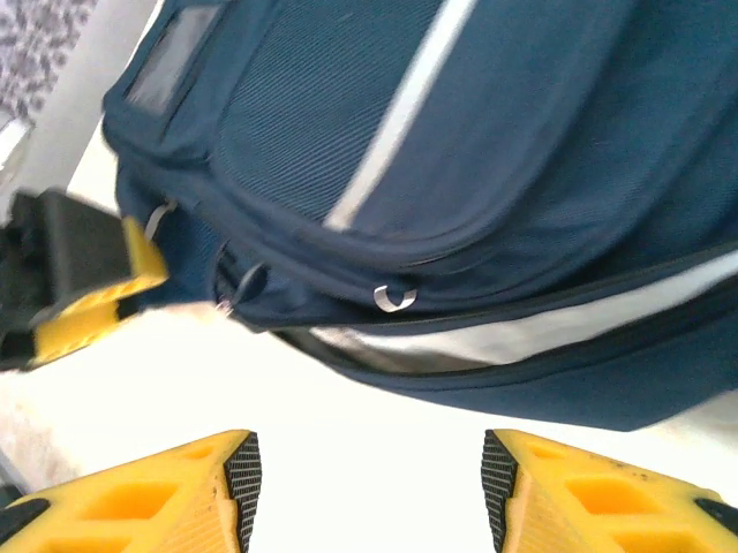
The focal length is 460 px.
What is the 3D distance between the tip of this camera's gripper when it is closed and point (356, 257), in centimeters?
8.0

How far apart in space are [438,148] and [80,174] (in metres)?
0.501

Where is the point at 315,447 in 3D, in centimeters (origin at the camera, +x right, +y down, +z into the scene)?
(-3.1, 9.7, 26.3)

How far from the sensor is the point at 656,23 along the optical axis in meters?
0.133

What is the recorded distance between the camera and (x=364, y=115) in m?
0.171

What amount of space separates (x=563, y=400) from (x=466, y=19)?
0.461ft

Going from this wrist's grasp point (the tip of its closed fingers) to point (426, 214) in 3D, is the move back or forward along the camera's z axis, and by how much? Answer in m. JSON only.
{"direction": "forward", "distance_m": 0.054}

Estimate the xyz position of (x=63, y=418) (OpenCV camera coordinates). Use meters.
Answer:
(-0.264, 0.119, 0.388)

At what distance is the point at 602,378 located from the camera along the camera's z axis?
6.21 inches

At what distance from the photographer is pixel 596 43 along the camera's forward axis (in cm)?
13.0

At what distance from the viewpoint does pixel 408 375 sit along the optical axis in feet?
0.654

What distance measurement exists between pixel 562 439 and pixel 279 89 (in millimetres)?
203

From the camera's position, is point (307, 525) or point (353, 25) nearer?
point (353, 25)

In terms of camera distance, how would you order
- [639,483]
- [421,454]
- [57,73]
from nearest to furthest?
[639,483], [421,454], [57,73]

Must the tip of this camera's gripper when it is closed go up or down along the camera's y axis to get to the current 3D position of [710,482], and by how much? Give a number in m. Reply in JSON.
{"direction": "down", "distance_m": 0.043}

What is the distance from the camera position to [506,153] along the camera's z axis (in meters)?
0.137

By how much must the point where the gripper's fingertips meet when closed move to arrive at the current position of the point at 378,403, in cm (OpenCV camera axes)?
(0.5, 3.3, 15.9)

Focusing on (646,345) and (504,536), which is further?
(646,345)

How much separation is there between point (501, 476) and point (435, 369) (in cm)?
10.9

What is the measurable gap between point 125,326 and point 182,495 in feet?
1.202

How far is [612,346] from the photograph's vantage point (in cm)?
15.2

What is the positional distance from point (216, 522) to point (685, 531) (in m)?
0.066

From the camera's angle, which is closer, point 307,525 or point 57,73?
point 307,525

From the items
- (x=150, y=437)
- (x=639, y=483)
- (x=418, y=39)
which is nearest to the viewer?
(x=639, y=483)

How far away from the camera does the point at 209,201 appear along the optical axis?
0.753ft

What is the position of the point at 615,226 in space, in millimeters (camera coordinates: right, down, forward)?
(73, -16, 134)

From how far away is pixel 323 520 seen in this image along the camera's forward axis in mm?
247
